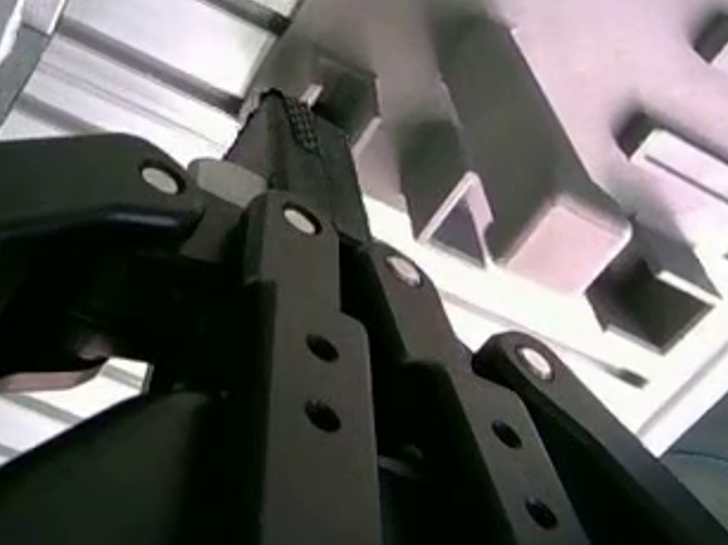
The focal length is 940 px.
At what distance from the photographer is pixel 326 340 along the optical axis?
0.325 feet

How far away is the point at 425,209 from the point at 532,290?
3.69 inches

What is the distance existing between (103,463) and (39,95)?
1.076 ft

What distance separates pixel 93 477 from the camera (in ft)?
0.248

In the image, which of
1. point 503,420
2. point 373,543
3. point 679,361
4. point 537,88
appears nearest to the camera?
point 373,543

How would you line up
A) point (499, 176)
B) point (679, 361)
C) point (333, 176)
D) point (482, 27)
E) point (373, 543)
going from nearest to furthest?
point (373, 543) < point (333, 176) < point (499, 176) < point (482, 27) < point (679, 361)

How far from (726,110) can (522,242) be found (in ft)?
0.595

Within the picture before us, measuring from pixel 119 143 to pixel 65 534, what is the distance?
6.0 cm

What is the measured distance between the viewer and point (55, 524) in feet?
0.229

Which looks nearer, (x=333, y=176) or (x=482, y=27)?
(x=333, y=176)

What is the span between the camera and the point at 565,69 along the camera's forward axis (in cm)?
38.0

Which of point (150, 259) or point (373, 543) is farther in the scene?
point (150, 259)

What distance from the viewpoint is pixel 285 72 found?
14.65 inches

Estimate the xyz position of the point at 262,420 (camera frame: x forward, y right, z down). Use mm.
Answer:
(82, -9, 13)

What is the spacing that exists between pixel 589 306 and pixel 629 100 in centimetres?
10.8

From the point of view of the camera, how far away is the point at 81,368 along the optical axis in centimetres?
11.4

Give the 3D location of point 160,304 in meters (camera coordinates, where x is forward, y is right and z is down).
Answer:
(0.112, -0.025, 0.004)

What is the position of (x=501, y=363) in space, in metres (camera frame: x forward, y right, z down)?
(0.125, 0.017, 0.012)

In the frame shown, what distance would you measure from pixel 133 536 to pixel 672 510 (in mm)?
64

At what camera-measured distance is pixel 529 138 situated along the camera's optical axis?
0.291 meters

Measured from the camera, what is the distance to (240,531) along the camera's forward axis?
7.0cm

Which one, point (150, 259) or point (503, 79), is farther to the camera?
point (503, 79)

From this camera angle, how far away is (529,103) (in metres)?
0.308
